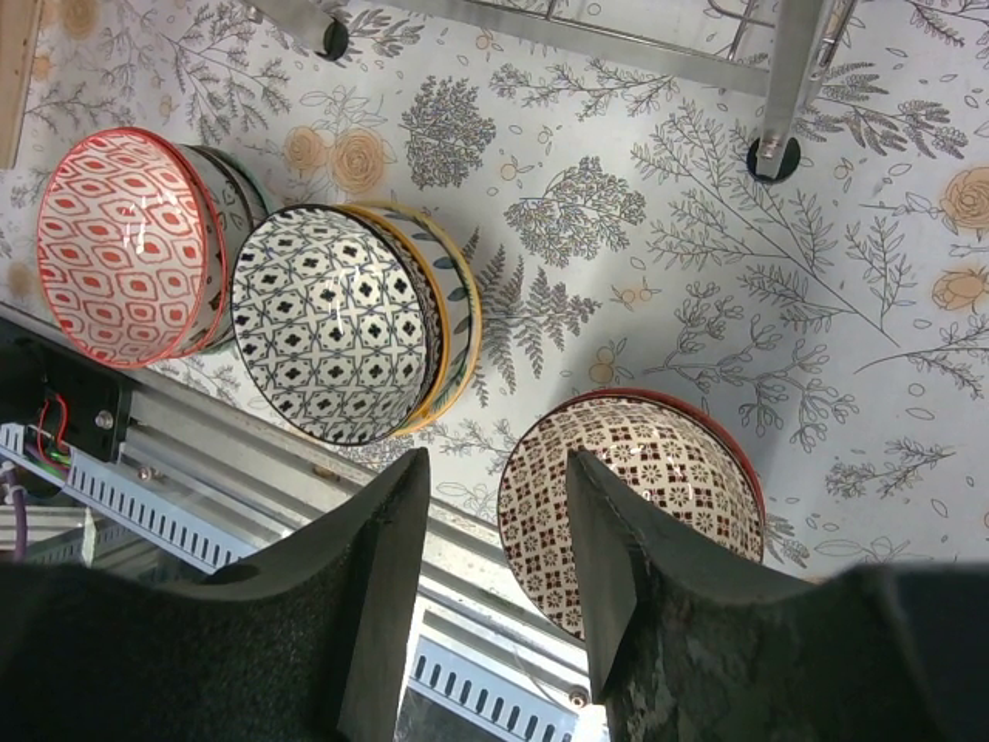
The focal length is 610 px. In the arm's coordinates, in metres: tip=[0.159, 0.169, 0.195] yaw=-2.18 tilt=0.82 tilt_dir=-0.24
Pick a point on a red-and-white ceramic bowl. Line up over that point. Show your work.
Red-and-white ceramic bowl: pixel (121, 220)
Spot straight below the gripper: (601, 390)
Error right in the image ≈ -0.278 m
Error up in the image ≈ 0.085 m
Image right, in the arm's axes = (cos(yaw), sin(yaw)) = (cos(-2.18), sin(-2.18)) = (-0.572, -0.820)
Image up, in the arm's axes = (-sin(yaw), cos(yaw)) = (0.820, -0.572)
Move = error right * image right + error up * image up = -0.278 * (-0.572, -0.820) + 0.085 * (0.820, -0.572) = (0.229, 0.179) m
New position = tip + move = (0.159, 0.169) + (0.229, 0.179) = (0.388, 0.348) m
Length of the move = sqrt(0.229^2 + 0.179^2) = 0.291 m
Already lined up (within 0.02 m)? 0.291 >= 0.02, so no
